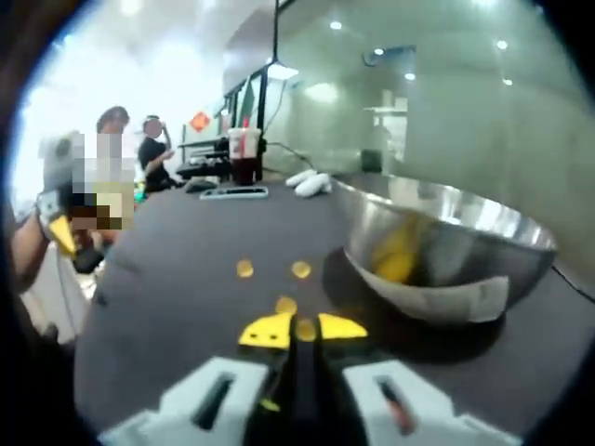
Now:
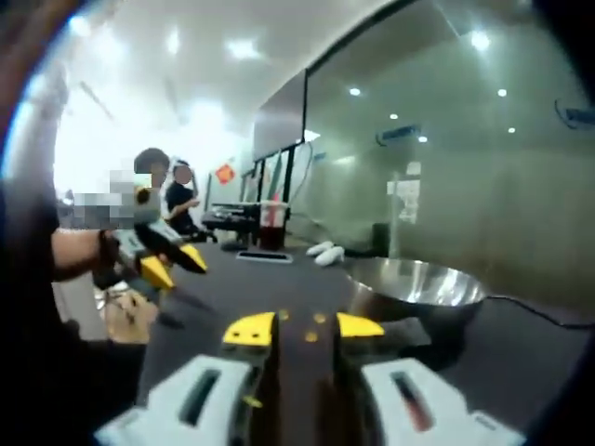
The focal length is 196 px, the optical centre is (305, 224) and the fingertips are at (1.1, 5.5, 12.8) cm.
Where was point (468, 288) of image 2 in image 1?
[521, 223]
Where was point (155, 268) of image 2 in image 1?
[60, 230]
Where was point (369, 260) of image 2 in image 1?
[372, 176]
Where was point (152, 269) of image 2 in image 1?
[54, 230]
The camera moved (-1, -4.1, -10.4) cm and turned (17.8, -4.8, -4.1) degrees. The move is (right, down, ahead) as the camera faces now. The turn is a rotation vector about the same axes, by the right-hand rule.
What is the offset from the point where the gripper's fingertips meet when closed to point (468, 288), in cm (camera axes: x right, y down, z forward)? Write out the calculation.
Match in image 1: (521, 223)
Lens distortion: too large to triangulate
Depth ≈ 18.6 cm
Right of the camera ≈ 22.0 cm
Down from the camera ≈ 8.6 cm
From the fingertips = (right, down, depth) − fingertips = (22.0, 8.6, 18.6) − (1.1, 5.5, 12.8) = (20.9, 3.1, 5.8) cm
Would closing now pinch that exact spot? no
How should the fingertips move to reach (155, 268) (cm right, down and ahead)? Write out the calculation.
Match in image 1: (60, 230)
Lens distortion: too large to triangulate
Depth ≈ 16.1 cm
Right of the camera ≈ -16.1 cm
Down from the camera ≈ 4.6 cm
From the fingertips = (right, down, depth) − fingertips = (-16.1, 4.6, 16.1) − (1.1, 5.5, 12.8) = (-17.2, -0.9, 3.3) cm
Would closing now pinch that exact spot? no
